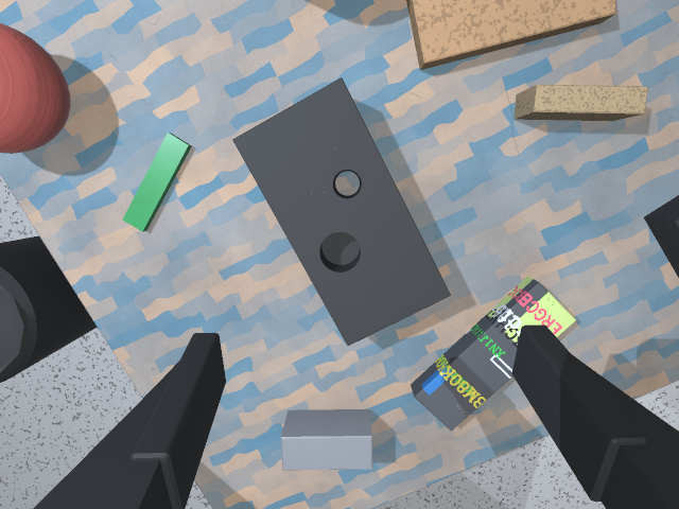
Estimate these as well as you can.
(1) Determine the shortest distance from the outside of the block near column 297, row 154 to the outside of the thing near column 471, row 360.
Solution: 4.1 centimetres
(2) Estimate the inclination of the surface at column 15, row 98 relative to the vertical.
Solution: 38°
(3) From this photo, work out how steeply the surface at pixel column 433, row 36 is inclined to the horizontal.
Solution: 0°
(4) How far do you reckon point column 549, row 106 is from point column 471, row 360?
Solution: 15.4 centimetres
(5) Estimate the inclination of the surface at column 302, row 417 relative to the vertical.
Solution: 0°
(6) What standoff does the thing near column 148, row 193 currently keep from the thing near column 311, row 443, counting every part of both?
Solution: 15.4 centimetres
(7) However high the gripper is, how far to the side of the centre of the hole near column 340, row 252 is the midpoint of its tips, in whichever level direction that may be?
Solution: 1.1 centimetres
